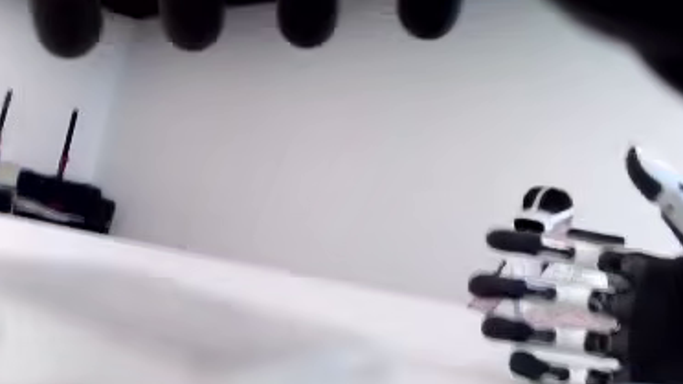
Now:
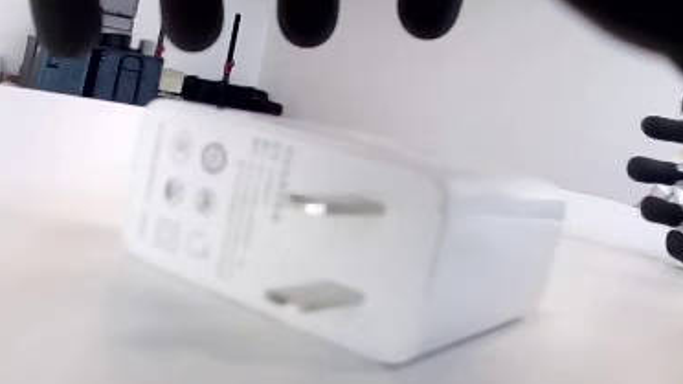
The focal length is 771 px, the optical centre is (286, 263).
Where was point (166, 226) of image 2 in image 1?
out of view
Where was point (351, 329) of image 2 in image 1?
out of view
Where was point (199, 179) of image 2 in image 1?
out of view
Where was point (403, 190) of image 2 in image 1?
out of view
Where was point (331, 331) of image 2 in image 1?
out of view
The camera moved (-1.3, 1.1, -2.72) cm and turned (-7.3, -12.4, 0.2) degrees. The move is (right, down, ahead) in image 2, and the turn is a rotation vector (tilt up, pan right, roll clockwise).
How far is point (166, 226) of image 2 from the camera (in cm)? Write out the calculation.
Same point in image 1: out of view, so can't triangulate
Estimated depth ≈ 11.7 cm
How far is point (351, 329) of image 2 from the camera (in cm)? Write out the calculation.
Same point in image 1: out of view, so can't triangulate
Estimated depth ≈ 10.1 cm
